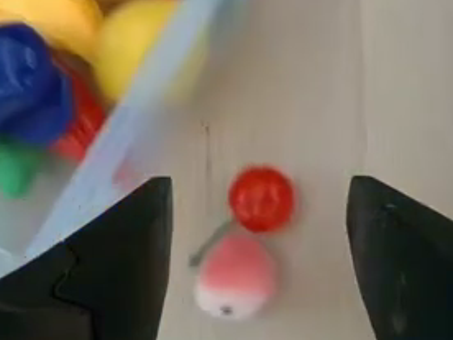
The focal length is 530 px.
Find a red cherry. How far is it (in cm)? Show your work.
Location: (261, 197)
Endpoints: (228, 199), (296, 199)
Size in pixels = 296 − 228 = 68 px
Real size ≈ 2.5 cm
Depth = focal length × real size / size in pixels = 530 × 2.5 / 68 = 19.5 cm
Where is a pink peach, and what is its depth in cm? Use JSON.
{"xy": [233, 278], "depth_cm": 18.9}
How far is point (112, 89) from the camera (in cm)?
21.4
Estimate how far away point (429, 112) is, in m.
0.203
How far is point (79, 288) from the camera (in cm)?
6.3
